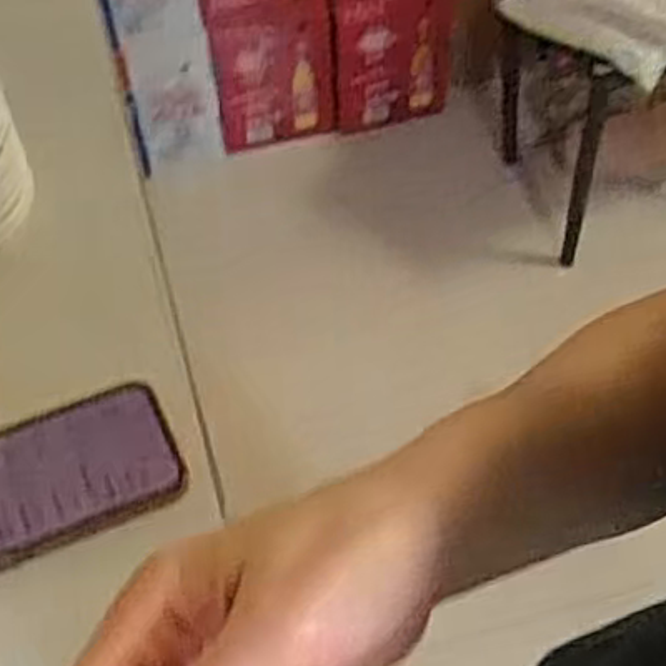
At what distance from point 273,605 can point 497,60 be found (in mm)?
1784

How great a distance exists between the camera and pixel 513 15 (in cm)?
149.8

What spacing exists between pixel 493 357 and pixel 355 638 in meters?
1.42

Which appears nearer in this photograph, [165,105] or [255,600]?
[255,600]

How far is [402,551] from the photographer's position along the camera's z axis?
0.900 feet

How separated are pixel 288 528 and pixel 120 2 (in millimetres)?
1496

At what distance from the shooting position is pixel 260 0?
1746 mm

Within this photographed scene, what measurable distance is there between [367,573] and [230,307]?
1.38m

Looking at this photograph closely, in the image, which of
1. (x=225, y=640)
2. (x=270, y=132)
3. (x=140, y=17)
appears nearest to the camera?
(x=225, y=640)

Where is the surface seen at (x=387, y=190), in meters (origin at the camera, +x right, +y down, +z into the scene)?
(0.092, -0.240, 1.857)

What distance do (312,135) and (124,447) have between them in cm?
144.8

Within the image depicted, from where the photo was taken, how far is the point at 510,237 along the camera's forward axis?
70.60 inches

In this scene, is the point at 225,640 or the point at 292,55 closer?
the point at 225,640

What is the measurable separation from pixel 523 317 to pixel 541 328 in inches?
1.34

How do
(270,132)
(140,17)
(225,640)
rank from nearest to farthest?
1. (225,640)
2. (140,17)
3. (270,132)

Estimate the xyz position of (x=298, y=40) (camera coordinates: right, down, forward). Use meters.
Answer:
(-0.056, -0.476, 1.812)

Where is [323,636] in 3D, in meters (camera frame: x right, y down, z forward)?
(-0.002, 0.074, 0.259)

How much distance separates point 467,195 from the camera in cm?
184.9

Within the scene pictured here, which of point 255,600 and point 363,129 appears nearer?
point 255,600

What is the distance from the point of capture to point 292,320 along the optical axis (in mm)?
1641

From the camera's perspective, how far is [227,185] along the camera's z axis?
5.952 feet

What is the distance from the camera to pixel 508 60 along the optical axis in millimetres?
1930

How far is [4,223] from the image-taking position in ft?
1.97
